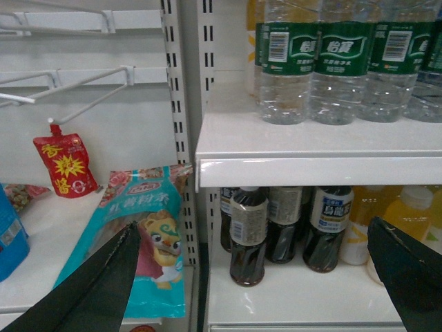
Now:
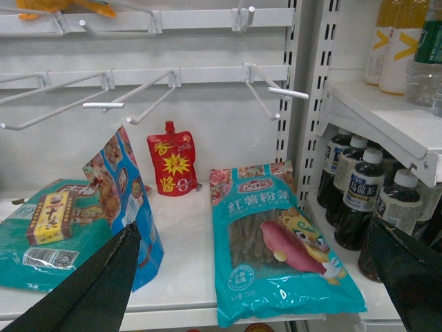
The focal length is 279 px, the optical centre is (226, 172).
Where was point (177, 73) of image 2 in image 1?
[54, 75]
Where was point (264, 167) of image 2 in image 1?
[164, 168]
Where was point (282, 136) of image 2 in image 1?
[181, 138]
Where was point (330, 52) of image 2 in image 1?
[212, 53]
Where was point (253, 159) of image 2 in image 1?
[155, 161]
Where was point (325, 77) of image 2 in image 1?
[212, 79]
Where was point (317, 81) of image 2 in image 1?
[204, 82]
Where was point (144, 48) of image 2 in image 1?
[20, 50]
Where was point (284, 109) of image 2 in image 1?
[177, 111]
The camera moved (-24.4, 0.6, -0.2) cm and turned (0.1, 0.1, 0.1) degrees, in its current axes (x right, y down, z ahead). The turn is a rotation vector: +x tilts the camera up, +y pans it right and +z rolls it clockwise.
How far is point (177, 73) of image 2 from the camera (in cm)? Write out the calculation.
In image 1: (54, 75)
Lens distortion: small
With the camera's turn undone = (54, 75) rotated by (-0.1, -0.1, -0.1) degrees = (53, 76)
Disparity in x = 53 - 177 = -124 px
Pixels from centre = 53 - 226 = -173 px
Depth = (focal length * move right - pixels from centre * move ahead) / disparity = (279 * (-24.4) - (-173) * (-0.2)) / (-124) = (-6807.6 - 34.6) / (-124) = -6842.2 / (-124) = 55.2 cm
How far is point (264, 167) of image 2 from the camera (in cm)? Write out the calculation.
In image 1: (164, 168)
Lens distortion: small
With the camera's turn undone = (164, 168) rotated by (-0.1, -0.1, -0.1) degrees = (163, 169)
Disparity in x = 163 - 264 = -101 px
Pixels from centre = 163 - 226 = -63 px
Depth = (focal length * move right - pixels from centre * move ahead) / disparity = (279 * (-24.4) - (-63) * (-0.2)) / (-101) = (-6807.6 - 12.6) / (-101) = -6820.2 / (-101) = 67.5 cm
